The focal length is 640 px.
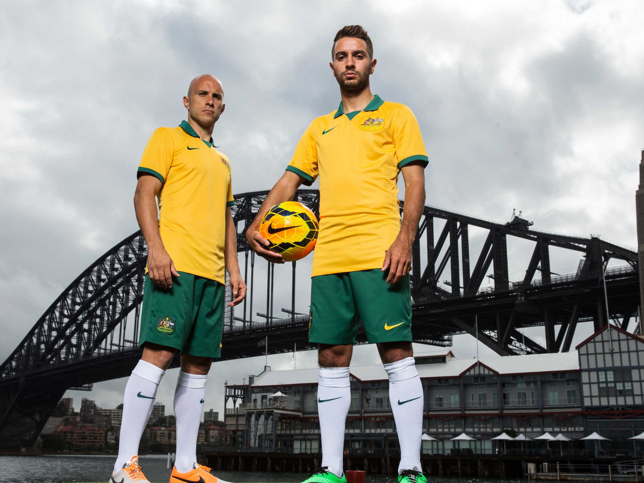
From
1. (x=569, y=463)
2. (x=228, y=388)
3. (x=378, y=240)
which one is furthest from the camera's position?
(x=228, y=388)

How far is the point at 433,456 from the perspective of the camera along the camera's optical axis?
42550 millimetres

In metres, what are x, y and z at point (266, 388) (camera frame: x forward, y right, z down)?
(57.01, -4.94, 13.11)

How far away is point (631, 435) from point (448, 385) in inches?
495

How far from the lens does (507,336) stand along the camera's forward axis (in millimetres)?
52582

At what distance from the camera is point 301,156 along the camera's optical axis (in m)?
4.75

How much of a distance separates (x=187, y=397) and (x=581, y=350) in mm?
42942

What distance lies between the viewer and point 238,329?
7052cm

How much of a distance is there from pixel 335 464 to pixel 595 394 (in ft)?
139

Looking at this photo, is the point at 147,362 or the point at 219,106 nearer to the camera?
the point at 147,362

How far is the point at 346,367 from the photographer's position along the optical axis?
4289mm

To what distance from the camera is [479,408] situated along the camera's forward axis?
45690mm

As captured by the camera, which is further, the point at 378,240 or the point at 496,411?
the point at 496,411

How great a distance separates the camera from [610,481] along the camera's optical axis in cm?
3342

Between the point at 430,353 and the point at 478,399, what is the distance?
5.94 m

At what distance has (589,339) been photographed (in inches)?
1685

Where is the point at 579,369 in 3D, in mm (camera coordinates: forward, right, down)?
(42651, 17120, 8489)

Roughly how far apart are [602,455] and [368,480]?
14.4 m

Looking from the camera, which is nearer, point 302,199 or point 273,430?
point 273,430

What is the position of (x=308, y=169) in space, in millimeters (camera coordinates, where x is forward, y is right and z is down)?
(4727, -100, -530)

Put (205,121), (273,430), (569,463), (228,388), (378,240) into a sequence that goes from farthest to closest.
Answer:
(228,388) → (273,430) → (569,463) → (205,121) → (378,240)

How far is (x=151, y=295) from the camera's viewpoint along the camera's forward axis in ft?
14.6

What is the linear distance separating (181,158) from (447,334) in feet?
204
